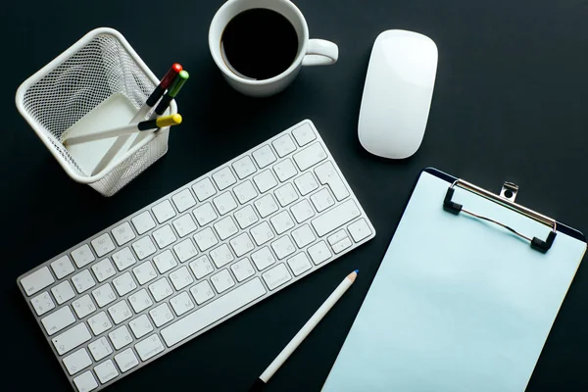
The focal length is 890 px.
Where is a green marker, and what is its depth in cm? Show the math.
Pixel: (165, 102)
Edges: (129, 148), (185, 72)
Apparent size = sqrt((185 - 129)^2 + (148 - 72)^2) = 94 px
Physical size: about 7.1 cm
Distance from the camera = focal length * physical size / apparent size = 890 * 7.1 / 94 = 67.2 cm
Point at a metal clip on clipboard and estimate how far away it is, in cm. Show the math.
Pixel: (507, 203)
Edges: (449, 187), (556, 234)
Apparent size = sqrt((556 - 449)^2 + (234 - 187)^2) = 117 px
Physical size: about 10.4 cm
Distance from the camera = focal length * physical size / apparent size = 890 * 10.4 / 117 = 79.1 cm
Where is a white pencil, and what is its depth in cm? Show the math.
Pixel: (125, 129)
Edges: (64, 143), (180, 118)
Apparent size = sqrt((180 - 64)^2 + (143 - 118)^2) = 119 px
Physical size: about 9.1 cm
Distance from the camera = focal length * physical size / apparent size = 890 * 9.1 / 119 = 68.1 cm
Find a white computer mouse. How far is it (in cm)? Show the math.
Pixel: (397, 93)
Edges: (385, 157), (409, 31)
Apparent size = sqrt((409 - 385)^2 + (157 - 31)^2) = 128 px
Physical size: about 11.2 cm
Distance from the camera = focal length * physical size / apparent size = 890 * 11.2 / 128 = 77.9 cm
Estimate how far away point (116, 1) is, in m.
0.802
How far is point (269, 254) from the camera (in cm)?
77.1
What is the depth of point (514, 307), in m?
0.775
